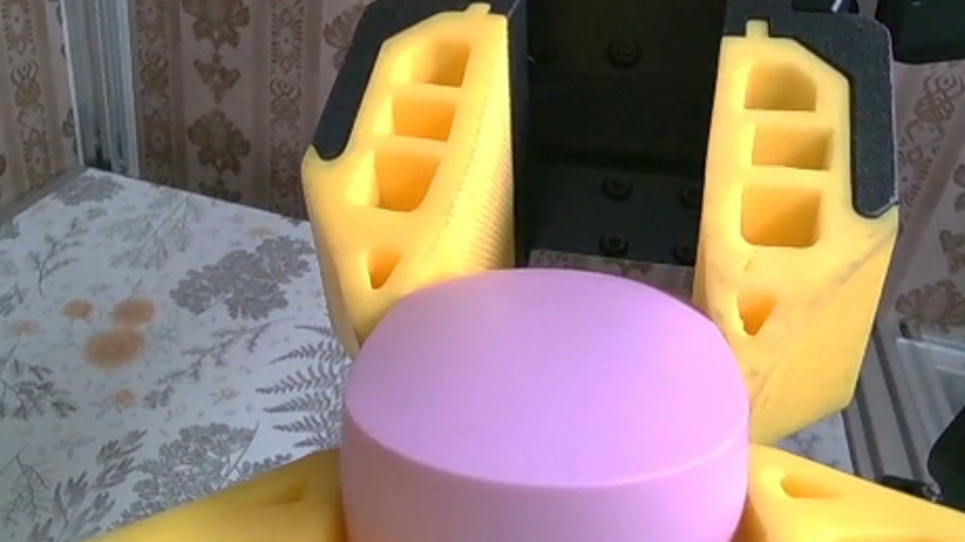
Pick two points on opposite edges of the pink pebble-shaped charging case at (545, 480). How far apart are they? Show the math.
Actual size: about 3.7 cm
Opposite edges: (342, 480), (746, 480)
Size in pixels = 746 - 342 = 404 px
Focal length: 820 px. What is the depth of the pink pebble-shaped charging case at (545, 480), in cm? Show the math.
Depth = focal length * actual size / size in pixels = 820 * 3.7 / 404 = 7.5 cm
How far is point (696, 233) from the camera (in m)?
0.167
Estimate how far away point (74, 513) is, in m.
0.456
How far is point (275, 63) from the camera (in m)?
0.764
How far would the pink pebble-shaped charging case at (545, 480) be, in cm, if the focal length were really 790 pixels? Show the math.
Depth = focal length * actual size / size in pixels = 790 * 3.7 / 404 = 7.2 cm
